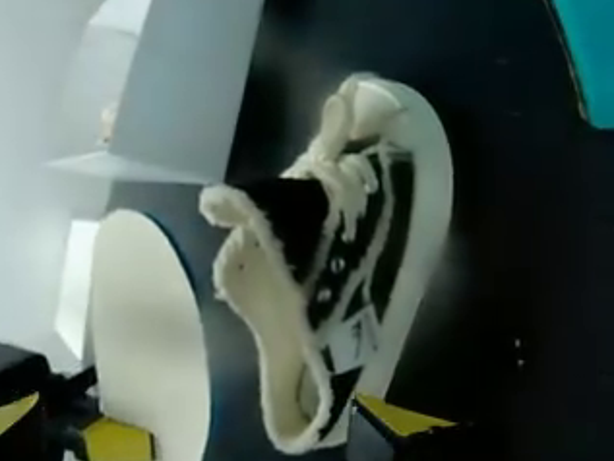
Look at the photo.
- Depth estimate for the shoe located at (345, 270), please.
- around 220 mm
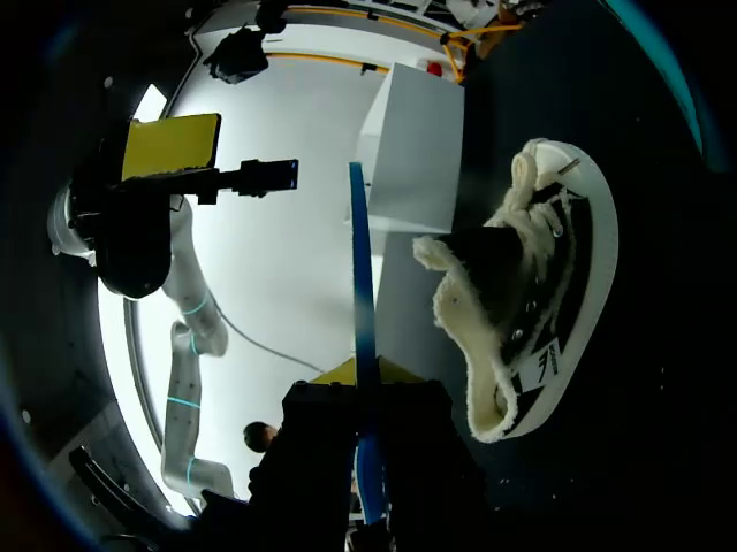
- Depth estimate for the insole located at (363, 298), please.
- around 95 mm
